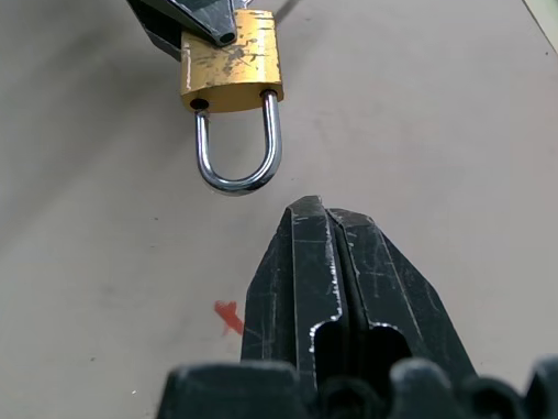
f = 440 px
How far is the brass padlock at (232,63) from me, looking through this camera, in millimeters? About 114 millimeters.
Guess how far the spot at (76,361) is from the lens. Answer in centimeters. About 14.4 centimeters.
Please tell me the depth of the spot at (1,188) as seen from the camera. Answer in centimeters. About 17.2 centimeters.
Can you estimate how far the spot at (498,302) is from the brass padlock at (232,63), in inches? About 5.9 inches.
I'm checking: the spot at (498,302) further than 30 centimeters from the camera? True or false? False.
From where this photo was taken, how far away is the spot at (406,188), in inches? About 8.3 inches.
